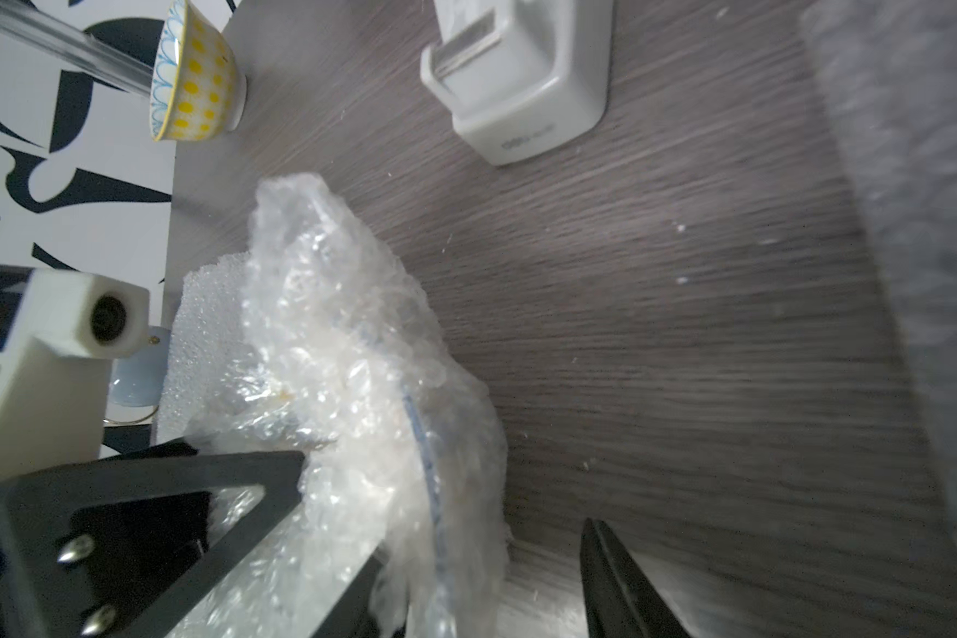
The distance from the fingertips to the bowl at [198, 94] is 423 mm.
